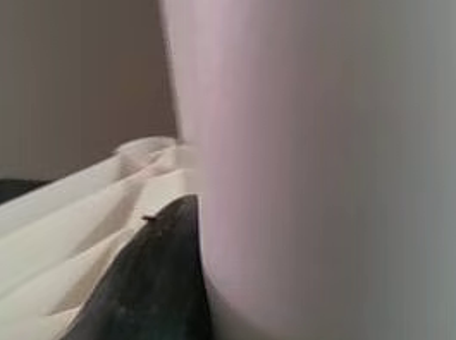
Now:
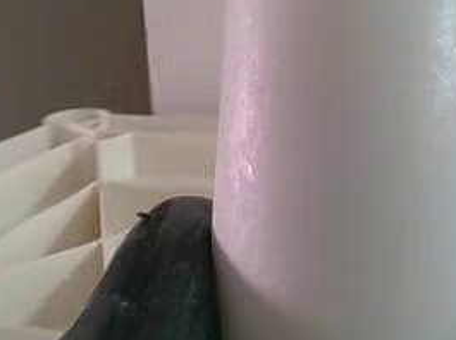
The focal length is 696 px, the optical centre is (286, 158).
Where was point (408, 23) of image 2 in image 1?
moved
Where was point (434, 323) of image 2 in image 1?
moved
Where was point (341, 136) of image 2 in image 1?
moved
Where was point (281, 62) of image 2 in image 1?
moved
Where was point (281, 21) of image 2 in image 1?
moved
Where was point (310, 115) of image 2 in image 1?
moved
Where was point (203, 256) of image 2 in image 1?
on the gripper
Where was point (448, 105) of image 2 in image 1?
moved
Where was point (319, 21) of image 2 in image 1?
moved
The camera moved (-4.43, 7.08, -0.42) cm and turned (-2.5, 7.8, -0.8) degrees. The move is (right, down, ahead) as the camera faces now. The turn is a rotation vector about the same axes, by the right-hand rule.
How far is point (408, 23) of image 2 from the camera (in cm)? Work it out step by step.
Same point in image 1: it moved, so can't triangulate
Estimated depth ≈ 6.8 cm
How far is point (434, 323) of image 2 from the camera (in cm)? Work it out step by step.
Same point in image 1: it moved, so can't triangulate
Estimated depth ≈ 6.5 cm
